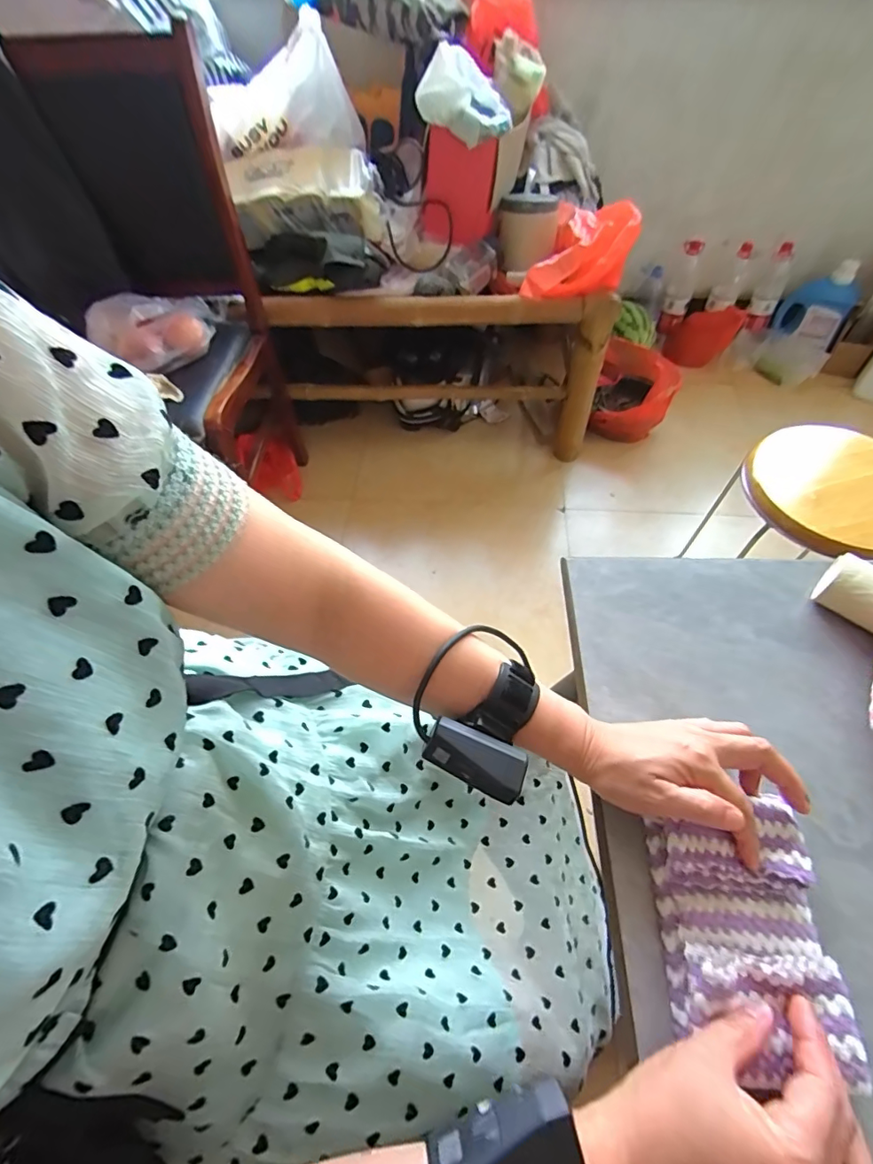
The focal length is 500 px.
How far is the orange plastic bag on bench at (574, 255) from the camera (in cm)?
107.6
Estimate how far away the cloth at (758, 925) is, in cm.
32.1
